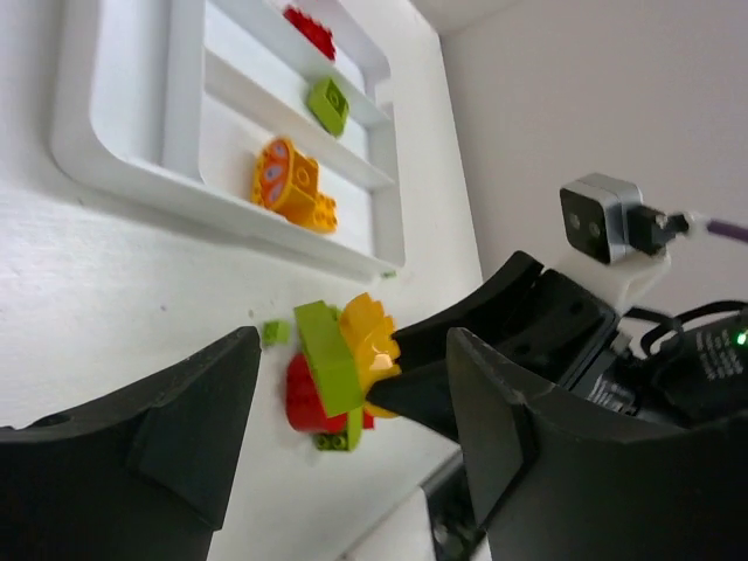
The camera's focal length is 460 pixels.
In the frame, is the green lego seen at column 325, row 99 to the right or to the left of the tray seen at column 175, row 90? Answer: right
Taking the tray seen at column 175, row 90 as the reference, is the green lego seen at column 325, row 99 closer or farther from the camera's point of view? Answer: farther
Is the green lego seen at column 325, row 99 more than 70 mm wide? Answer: no
